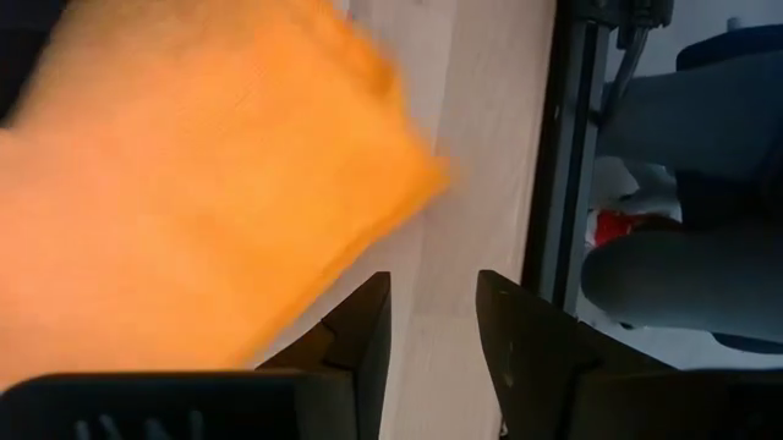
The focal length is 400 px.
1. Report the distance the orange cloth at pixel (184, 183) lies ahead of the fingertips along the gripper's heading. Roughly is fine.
5 centimeters
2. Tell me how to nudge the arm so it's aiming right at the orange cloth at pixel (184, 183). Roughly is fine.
left by 9 centimeters; up by 2 centimeters
